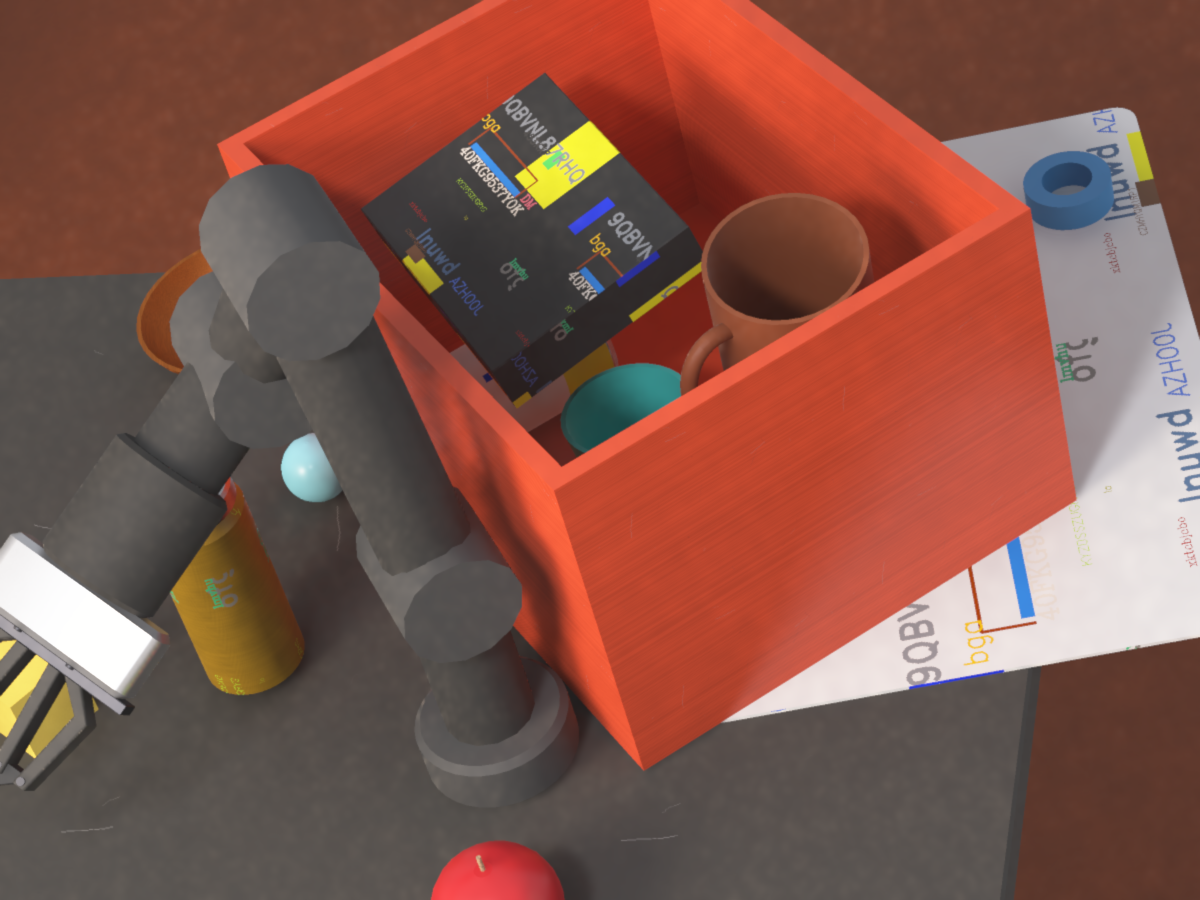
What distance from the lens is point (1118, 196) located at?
1944 mm

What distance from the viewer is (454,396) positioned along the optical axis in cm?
162.0

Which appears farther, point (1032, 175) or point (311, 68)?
point (311, 68)

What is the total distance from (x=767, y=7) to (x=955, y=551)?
69.06 inches

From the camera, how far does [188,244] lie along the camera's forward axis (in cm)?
331.3

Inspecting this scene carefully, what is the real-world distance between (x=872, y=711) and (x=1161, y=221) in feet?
1.39

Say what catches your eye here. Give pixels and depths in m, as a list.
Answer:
- ball (309, 471): 1.874 m

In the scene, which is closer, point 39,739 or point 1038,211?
point 39,739

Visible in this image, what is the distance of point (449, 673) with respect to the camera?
1640 mm

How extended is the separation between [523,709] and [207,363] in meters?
0.28

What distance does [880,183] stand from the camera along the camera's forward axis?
174.1 centimetres

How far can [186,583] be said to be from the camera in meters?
1.73

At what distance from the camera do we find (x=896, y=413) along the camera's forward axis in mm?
1641

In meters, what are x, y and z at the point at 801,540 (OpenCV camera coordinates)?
(0.109, 0.049, 1.654)

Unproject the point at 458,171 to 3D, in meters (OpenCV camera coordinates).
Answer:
(-0.084, -0.165, 1.819)

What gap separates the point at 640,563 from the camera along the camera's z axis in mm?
1598
